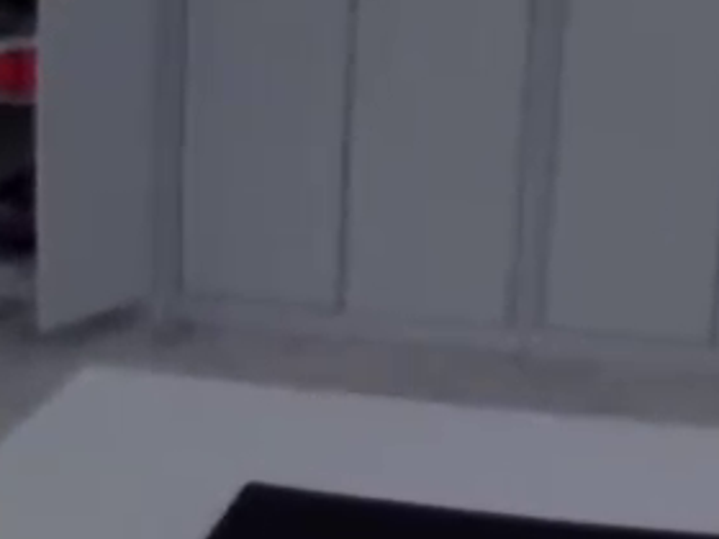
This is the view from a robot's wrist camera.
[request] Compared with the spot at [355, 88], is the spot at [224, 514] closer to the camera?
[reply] Yep
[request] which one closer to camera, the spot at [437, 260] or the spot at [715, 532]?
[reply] spot at [715, 532]
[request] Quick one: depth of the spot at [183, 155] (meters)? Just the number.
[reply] 3.74
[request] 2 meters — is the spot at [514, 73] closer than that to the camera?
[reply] Nope
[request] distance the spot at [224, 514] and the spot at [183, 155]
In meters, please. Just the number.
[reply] 2.86
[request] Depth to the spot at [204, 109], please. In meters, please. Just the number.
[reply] 3.70
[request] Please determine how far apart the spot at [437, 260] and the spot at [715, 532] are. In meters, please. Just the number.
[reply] 2.72
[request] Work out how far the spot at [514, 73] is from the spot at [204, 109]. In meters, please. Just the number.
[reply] 0.83
